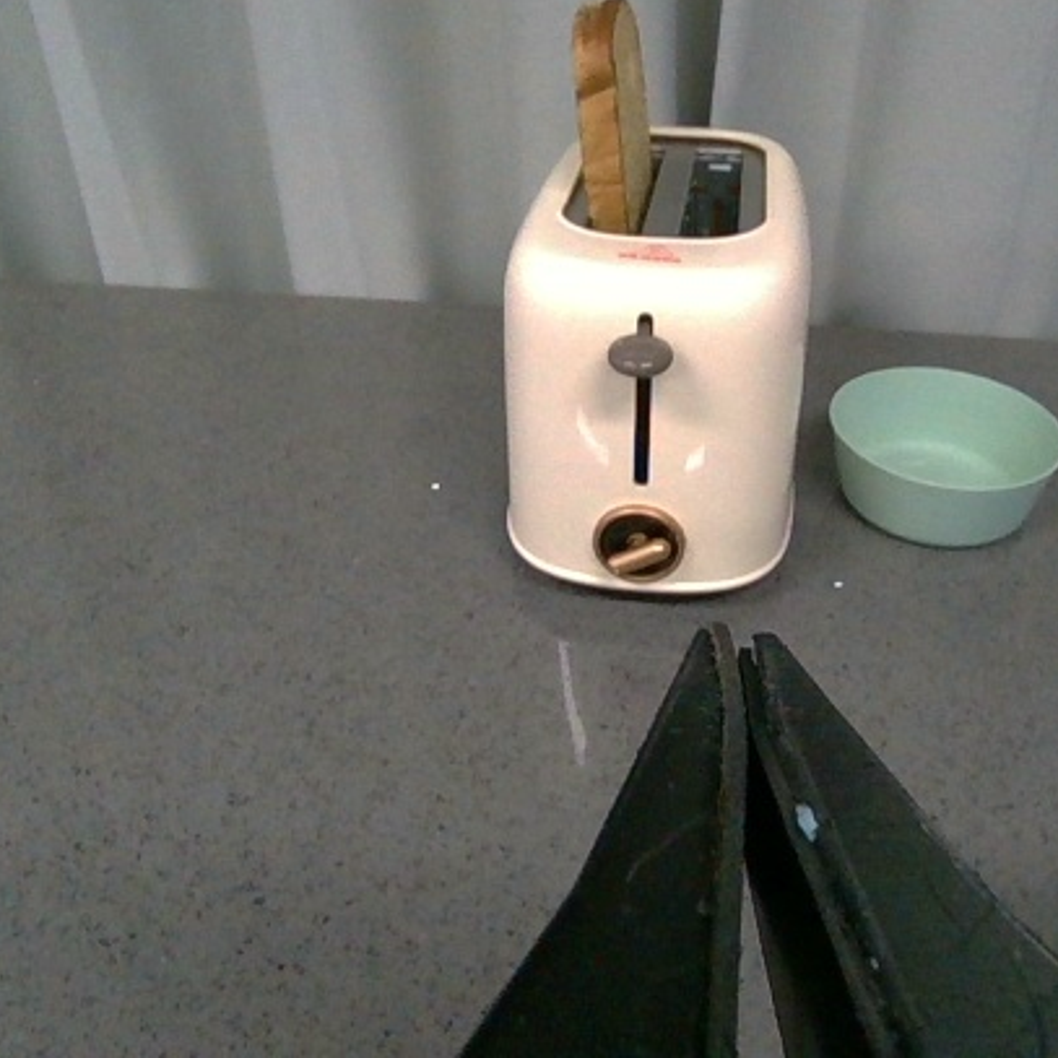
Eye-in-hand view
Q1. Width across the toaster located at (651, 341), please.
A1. 12.1 cm.

